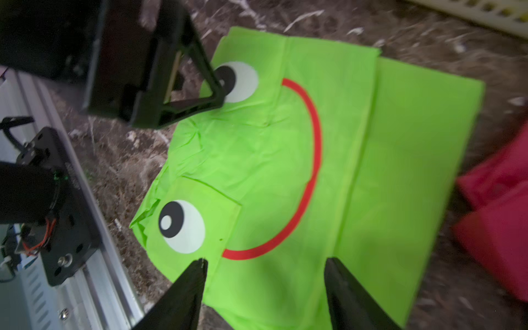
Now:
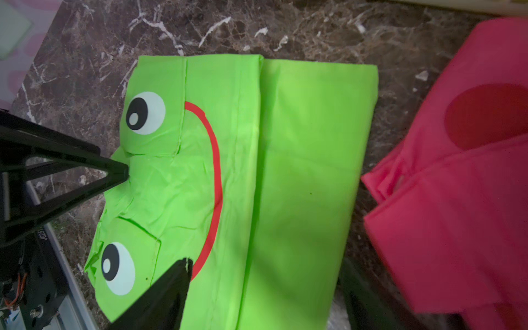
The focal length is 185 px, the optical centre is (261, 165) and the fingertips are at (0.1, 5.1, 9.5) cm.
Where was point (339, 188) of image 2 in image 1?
[438, 184]
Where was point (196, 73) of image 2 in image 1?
[301, 53]
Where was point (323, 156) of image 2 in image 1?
[424, 150]
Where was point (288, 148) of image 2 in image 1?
[389, 137]
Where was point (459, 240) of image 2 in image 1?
out of view
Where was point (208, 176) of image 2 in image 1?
[305, 149]
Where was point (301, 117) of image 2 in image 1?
[404, 114]
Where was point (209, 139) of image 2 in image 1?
[310, 116]
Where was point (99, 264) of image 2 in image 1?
[154, 220]
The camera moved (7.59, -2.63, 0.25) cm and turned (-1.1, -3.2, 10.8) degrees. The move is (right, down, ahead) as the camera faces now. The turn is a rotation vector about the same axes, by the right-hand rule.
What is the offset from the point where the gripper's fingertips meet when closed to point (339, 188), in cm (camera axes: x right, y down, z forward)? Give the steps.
Same point in image 1: (438, 184)
Lens distortion: small
Corrected for the turn = (438, 184) rotated by (1.1, 3.2, -10.8) degrees = (459, 145)
Disparity in x = 459 - 339 = 120 px
Pixels from centre = 459 - 261 = 198 px
Depth = (focal length * move right - pixels from centre * move ahead) / disparity = (185 * 7.59 - 198 * 0.25) / 120 = (1404.15 - 49.5) / 120 = 1354.65 / 120 = 11.3 cm
Right of the camera = (x - centre x) * depth / focal length = (339 - 261) * 11.3 / 185 = 4.8 cm
Down from the camera = (y - centre y) * depth / focal length = (188 - 165) * 11.3 / 185 = 1.4 cm
From the fingertips = (right, down, depth) - fingertips = (4.8, 1.4, 11.3) - (0.1, 5.1, 9.5) = (4.7, -3.7, 1.8) cm
Between the fingers? no
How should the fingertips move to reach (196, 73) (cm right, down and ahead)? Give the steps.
Same point in image 1: (301, 53)
Lens distortion: small
Corrected for the turn = (301, 53) rotated by (1.1, 3.2, -10.8) degrees = (290, 40)
Disparity in x = 290 - 196 = 94 px
Pixels from centre = 290 - 261 = 29 px
Depth = (focal length * move right - pixels from centre * move ahead) / disparity = (185 * 7.59 - 29 * 0.25) / 94 = (1404.15 - 7.25) / 94 = 1396.9 / 94 = 14.9 cm
Right of the camera ~ -5.2 cm
Down from the camera ~ -6.9 cm
From the fingertips = (right, down, depth) - fingertips = (-5.2, -6.9, 14.9) - (0.1, 5.1, 9.5) = (-5.3, -12.0, 5.4) cm
Between the fingers? no
